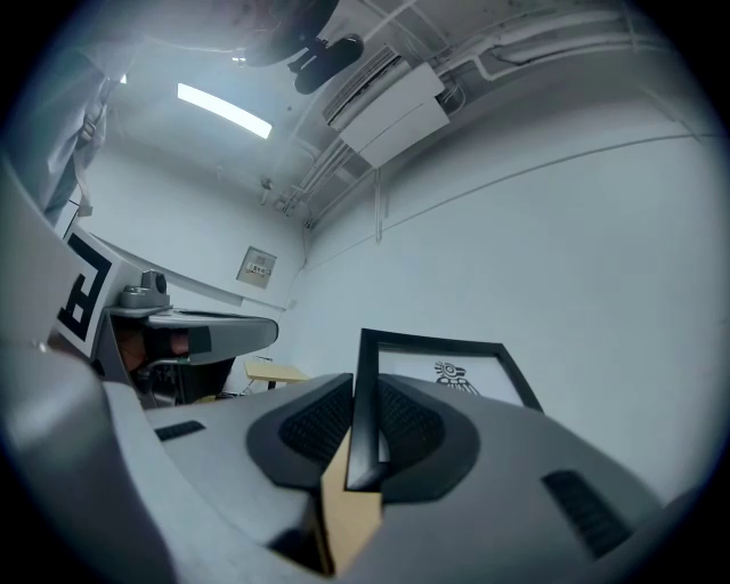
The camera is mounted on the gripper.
Question: From this vantage point, how far off is pixel [446, 260]? [inches]
Answer: It's about 31 inches away.

Question: I need to know which is nearer the camera, pixel [452, 172] or pixel [273, 376].
Answer: It looks like pixel [452, 172] is nearer.

Question: Does pixel [251, 381] or pixel [436, 191] sit farther from the camera?
Answer: Pixel [251, 381] is further.

